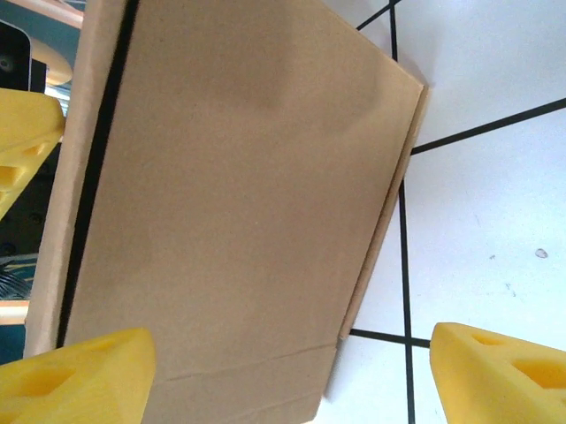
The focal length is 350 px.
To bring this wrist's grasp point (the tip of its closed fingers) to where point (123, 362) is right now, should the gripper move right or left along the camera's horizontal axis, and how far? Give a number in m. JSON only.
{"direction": "left", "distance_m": 0.038}

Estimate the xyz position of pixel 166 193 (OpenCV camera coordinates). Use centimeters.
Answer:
(-3.7, -0.7, 11.2)

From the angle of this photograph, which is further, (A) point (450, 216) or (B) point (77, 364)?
(A) point (450, 216)

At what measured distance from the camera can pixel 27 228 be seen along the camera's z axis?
0.178 meters

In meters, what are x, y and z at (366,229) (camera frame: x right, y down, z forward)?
(0.046, 0.007, 0.191)

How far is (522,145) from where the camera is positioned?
0.147 metres

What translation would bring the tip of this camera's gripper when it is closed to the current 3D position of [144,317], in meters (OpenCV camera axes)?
(-0.050, 0.001, 0.027)

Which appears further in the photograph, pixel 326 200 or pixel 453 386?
pixel 326 200

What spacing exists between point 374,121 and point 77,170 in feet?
0.423

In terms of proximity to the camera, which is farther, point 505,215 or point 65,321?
point 505,215

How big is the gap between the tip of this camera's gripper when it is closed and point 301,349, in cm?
9.9

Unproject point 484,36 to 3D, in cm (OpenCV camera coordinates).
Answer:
(9.7, -8.6, 16.6)

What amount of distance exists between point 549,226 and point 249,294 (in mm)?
123

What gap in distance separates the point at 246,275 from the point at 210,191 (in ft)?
0.135

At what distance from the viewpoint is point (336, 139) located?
15.5cm

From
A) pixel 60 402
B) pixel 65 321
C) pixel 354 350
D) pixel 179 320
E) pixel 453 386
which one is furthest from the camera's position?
pixel 354 350

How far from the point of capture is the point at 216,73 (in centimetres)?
11.1

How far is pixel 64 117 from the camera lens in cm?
12.7

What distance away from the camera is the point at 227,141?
4.77 inches

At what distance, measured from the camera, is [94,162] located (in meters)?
0.097

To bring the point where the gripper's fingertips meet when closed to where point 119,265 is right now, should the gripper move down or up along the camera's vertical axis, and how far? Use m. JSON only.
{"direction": "up", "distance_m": 0.019}

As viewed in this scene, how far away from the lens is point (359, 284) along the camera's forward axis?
0.664 feet

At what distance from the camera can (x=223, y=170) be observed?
0.123 metres

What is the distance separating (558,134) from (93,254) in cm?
17.5

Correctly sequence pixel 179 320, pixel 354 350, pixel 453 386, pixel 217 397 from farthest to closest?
1. pixel 354 350
2. pixel 217 397
3. pixel 179 320
4. pixel 453 386

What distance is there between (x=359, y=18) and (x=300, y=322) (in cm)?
20.4
